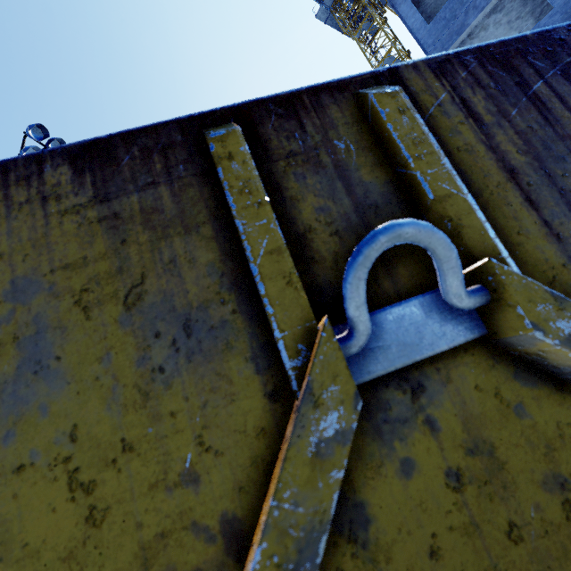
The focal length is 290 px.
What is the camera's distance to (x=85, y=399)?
1.38 ft

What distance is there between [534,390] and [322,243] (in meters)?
0.40

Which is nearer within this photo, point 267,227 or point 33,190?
point 267,227

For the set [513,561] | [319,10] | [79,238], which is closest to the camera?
[513,561]

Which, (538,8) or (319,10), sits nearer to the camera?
(538,8)

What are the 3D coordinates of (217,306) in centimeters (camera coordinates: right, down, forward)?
(-11, 3, 47)

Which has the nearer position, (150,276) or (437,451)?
(437,451)

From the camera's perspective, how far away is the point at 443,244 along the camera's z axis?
1.30ft

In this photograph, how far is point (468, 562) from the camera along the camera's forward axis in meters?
0.37

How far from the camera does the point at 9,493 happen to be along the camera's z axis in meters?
0.38

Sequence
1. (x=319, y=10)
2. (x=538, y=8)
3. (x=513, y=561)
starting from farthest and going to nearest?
(x=319, y=10)
(x=538, y=8)
(x=513, y=561)

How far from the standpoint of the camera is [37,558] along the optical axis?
0.36 metres

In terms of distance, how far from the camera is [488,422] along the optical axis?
0.42m

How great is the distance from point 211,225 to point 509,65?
2.55 ft

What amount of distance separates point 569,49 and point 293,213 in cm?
81

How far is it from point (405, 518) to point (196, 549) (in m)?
0.28

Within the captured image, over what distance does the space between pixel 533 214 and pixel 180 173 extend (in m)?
0.67

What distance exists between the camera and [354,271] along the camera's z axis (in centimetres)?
38

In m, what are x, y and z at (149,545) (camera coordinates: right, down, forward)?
(-0.18, 0.34, 0.37)

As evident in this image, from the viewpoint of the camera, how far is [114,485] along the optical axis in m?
0.39

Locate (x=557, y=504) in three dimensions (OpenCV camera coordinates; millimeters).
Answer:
(375, 302, 394)

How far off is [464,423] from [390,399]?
11 centimetres

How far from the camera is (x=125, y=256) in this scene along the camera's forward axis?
0.49 m
